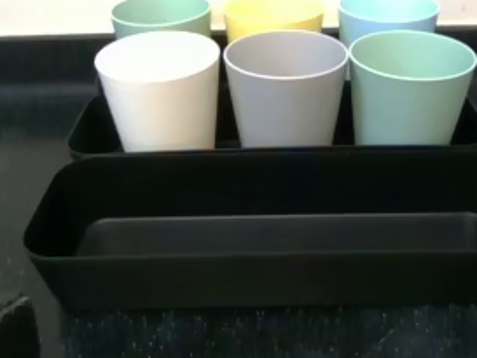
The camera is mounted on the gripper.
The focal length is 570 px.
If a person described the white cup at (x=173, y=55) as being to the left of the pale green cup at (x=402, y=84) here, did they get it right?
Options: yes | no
yes
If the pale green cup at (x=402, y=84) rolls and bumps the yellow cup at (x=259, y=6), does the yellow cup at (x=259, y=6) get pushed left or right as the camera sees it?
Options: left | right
left
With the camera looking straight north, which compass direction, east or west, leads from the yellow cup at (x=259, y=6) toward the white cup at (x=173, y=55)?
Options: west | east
west
